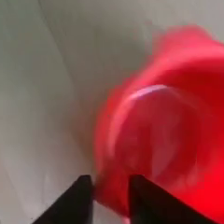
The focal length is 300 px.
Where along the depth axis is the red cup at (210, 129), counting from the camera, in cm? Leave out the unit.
13.6

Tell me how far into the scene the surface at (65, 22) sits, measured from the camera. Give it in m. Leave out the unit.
0.150

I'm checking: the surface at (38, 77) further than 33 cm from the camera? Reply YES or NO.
NO

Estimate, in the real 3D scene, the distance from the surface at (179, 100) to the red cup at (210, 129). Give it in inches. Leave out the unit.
0.7

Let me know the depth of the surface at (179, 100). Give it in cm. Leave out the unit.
13.5

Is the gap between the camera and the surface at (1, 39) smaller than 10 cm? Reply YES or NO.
NO

